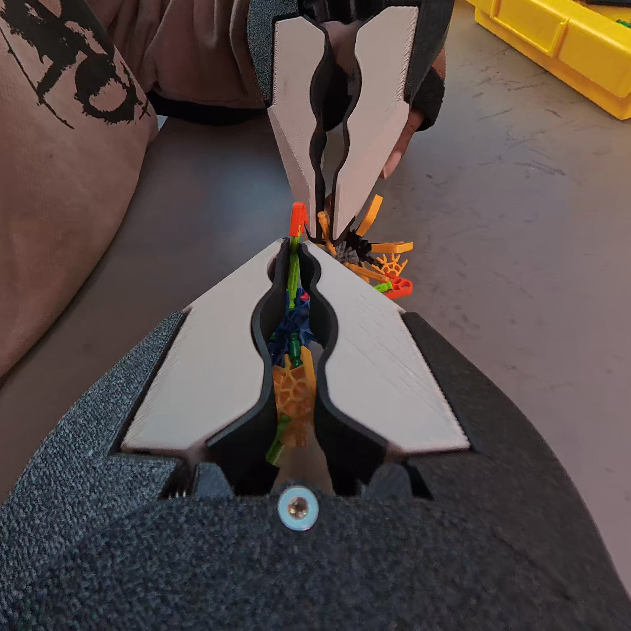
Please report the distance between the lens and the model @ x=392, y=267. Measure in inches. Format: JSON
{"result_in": 6.4}
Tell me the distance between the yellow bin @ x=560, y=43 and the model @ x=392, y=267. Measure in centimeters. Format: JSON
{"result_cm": 21.8}
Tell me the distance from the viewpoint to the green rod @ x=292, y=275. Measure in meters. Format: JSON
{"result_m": 0.126}
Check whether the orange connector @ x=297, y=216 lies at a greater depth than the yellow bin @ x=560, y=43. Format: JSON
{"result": false}
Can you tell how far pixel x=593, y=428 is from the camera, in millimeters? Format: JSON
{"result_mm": 164}
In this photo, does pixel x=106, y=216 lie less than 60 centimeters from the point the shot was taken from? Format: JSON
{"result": true}
